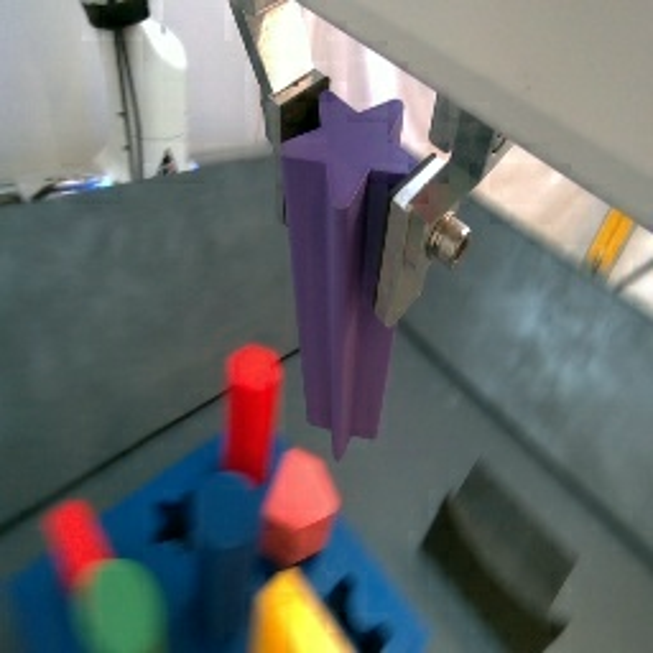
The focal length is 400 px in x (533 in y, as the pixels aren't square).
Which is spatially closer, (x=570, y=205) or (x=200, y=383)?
(x=200, y=383)

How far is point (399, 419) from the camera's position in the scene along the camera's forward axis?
532mm

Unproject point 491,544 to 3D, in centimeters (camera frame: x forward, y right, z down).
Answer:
(43.4, 18.9, 17.7)

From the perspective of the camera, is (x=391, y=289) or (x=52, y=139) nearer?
(x=391, y=289)

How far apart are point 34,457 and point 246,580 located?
240 mm

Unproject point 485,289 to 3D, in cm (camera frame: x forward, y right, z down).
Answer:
(61.5, 25.8, -4.6)

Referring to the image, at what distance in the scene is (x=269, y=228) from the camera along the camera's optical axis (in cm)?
54.5

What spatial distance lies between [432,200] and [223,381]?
421mm

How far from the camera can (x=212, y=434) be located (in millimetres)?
457

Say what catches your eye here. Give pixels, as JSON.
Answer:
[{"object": "fixture", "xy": [501, 554]}]

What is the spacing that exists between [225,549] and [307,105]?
0.607 ft

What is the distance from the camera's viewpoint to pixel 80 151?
0.828m

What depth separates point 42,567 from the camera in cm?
29.3

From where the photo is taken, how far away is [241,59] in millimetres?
932

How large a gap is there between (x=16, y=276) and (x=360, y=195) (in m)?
0.384

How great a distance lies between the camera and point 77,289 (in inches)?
15.60

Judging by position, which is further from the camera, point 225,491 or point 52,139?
point 52,139

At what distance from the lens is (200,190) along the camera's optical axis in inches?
19.16
